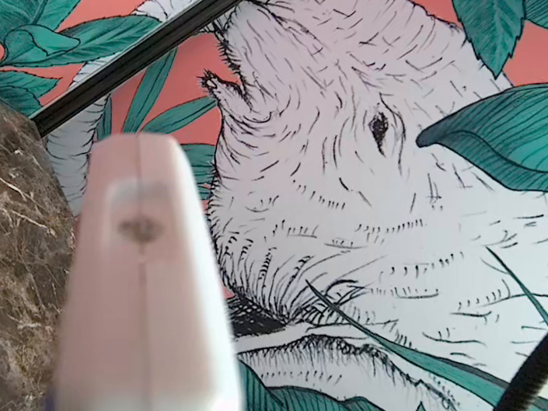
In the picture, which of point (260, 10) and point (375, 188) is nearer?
point (375, 188)

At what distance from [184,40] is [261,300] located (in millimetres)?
433

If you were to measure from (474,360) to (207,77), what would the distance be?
545 millimetres

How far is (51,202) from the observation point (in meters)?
0.728

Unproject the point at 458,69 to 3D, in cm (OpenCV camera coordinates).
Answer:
(25.6, -19.1, 85.1)

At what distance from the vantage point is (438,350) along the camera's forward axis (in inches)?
31.28

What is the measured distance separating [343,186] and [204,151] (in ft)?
0.728

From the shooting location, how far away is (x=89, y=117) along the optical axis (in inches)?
35.17

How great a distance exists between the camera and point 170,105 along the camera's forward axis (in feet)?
2.905

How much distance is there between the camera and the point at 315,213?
2.745ft

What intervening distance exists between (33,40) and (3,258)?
1.173 ft

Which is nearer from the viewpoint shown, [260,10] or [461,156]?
[461,156]

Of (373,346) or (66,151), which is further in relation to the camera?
(66,151)

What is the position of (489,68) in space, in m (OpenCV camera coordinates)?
(0.294, -0.189, 0.848)

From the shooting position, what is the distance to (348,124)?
0.854 meters

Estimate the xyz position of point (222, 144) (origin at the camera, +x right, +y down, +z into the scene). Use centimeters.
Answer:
(-9.1, -9.7, 86.8)

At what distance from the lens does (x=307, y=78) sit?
0.873m

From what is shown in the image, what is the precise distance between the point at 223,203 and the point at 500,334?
40.2 cm

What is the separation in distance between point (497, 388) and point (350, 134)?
366 millimetres

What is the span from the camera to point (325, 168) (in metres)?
0.847

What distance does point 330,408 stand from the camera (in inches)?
31.22
